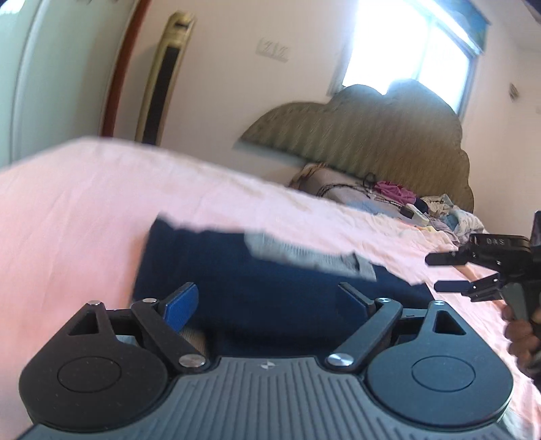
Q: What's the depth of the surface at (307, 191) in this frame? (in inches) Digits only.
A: 44.9
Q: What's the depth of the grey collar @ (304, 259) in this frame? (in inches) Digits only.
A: 12.9
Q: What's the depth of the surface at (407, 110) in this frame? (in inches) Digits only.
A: 49.9
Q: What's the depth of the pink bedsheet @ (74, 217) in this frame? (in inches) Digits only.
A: 9.2
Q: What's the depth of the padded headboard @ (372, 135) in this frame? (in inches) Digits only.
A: 52.0
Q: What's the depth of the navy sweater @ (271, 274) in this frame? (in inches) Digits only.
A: 10.2
